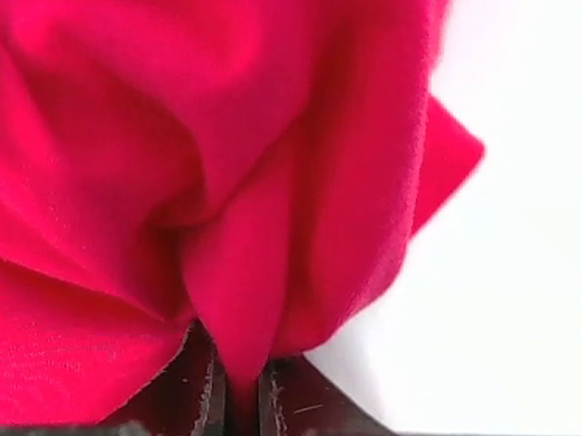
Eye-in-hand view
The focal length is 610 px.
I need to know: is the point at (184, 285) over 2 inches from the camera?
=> yep
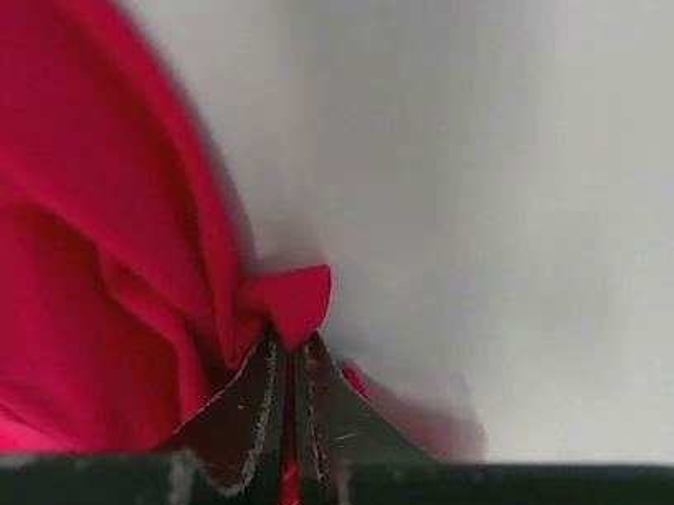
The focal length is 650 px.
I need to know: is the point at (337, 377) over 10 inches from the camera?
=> nope
